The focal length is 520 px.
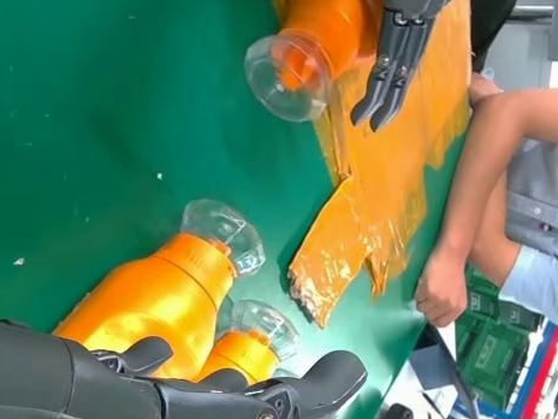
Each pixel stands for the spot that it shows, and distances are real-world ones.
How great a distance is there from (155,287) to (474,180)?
2.000 ft

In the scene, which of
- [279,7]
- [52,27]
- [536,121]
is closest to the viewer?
[52,27]

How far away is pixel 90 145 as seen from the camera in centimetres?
27.7

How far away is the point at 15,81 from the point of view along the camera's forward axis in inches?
9.28

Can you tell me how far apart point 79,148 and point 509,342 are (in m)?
2.70

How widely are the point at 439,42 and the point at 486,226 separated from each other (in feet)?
1.13

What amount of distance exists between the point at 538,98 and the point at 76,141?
67.9cm

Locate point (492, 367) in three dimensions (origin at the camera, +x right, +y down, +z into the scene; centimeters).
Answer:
(101.2, 75.8, 251.1)

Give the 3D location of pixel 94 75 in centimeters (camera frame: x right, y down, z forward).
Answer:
(-9.8, -7.1, 27.0)

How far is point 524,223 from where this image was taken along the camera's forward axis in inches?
33.52

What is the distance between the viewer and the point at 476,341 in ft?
8.60

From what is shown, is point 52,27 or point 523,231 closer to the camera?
point 52,27

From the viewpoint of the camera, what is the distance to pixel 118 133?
291 millimetres

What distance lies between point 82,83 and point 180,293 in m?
0.12

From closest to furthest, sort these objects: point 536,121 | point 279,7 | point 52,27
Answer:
point 52,27 < point 279,7 < point 536,121

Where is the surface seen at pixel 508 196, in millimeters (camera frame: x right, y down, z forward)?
(365, -19, 867)

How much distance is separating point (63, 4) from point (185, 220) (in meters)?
0.14

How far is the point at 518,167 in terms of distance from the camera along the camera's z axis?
33.66 inches

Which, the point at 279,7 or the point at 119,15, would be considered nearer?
the point at 119,15

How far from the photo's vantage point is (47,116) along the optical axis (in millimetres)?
253

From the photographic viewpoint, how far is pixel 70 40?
0.26m

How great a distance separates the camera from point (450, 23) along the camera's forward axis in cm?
63.7
